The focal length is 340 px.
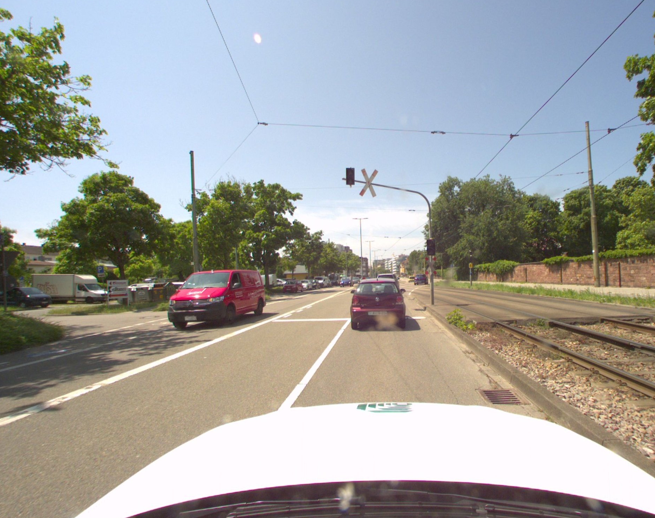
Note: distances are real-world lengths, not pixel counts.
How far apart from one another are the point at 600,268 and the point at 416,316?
16031 mm

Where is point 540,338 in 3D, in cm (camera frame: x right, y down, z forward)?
(497, 181, 718)

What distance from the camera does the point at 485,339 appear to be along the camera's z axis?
23.8 ft

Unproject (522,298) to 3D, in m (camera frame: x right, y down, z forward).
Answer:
(10.10, 2.00, 16.09)

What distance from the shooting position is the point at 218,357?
699 cm

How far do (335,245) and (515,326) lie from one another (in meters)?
67.0

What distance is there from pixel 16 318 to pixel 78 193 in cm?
1876

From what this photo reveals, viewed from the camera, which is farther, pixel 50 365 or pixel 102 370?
pixel 50 365

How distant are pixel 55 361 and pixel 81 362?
3.16ft

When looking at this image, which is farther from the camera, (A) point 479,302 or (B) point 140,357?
(A) point 479,302

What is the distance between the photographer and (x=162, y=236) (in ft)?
100.0

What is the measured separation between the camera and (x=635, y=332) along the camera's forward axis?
716 cm

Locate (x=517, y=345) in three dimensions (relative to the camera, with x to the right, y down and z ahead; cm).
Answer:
(404, 182, 660)

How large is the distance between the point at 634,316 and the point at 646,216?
7764 cm

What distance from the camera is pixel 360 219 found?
5125 cm

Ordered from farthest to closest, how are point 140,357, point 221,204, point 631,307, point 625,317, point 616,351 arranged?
point 221,204
point 631,307
point 625,317
point 140,357
point 616,351

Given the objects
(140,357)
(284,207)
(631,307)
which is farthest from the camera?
(284,207)

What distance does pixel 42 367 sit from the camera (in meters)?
7.56

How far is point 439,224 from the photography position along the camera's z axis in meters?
55.7

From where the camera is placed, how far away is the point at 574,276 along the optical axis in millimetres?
23152

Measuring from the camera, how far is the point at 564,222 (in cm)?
7075

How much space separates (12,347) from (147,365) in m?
6.37

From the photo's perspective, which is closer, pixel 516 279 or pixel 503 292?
pixel 503 292
